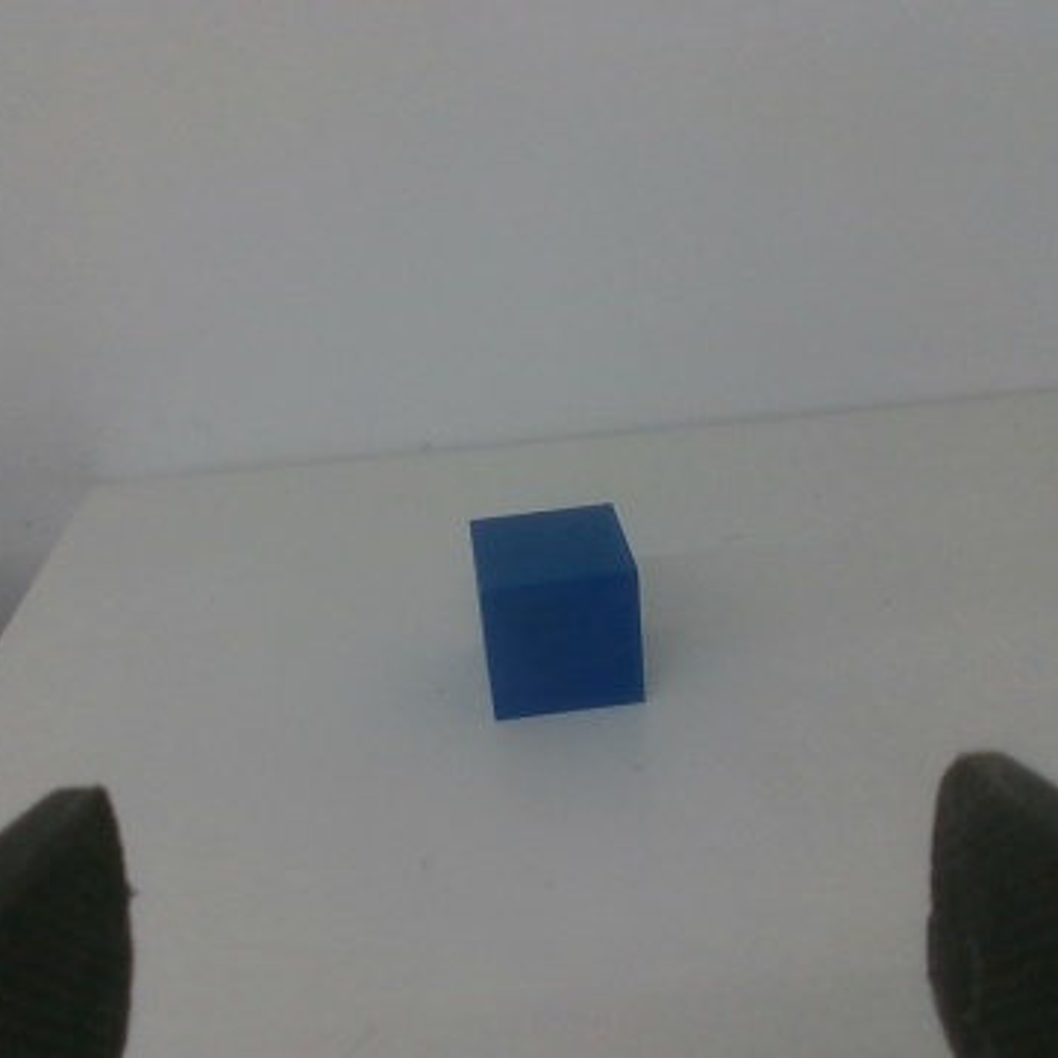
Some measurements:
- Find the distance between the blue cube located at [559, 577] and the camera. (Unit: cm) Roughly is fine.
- about 41 centimetres
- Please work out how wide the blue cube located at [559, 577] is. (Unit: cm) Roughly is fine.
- about 5 centimetres
